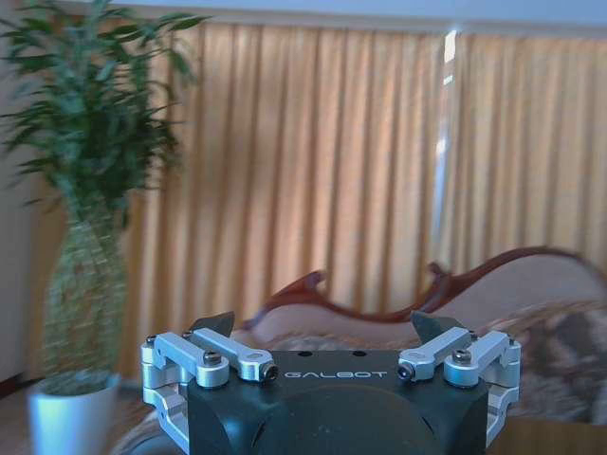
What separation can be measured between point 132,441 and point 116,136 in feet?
3.98

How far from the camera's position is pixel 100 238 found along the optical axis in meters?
1.65

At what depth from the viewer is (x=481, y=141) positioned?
7.479ft

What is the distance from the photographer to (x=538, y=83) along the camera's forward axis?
2281 mm

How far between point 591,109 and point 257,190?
82.74 inches

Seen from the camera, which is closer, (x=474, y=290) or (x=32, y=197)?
(x=474, y=290)

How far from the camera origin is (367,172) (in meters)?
2.28

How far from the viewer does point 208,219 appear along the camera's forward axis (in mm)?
2310

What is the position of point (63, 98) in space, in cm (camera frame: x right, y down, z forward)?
(-99.0, -55.0, 151.4)

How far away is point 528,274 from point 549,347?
0.37 metres

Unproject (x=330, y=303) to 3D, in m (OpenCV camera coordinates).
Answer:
(0.118, 0.329, 1.720)

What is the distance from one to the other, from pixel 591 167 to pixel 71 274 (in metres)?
2.88

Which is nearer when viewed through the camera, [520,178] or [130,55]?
[130,55]

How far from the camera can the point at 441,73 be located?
2.26m

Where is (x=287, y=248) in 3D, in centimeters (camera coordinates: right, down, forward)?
(-10.5, 10.1, 229.3)

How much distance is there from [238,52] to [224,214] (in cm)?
101.2

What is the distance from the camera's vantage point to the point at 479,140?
2.28 m

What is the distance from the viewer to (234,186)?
2.31 metres

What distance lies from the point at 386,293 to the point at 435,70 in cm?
139.3

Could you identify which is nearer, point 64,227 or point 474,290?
point 474,290

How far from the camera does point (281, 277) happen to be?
90.88 inches
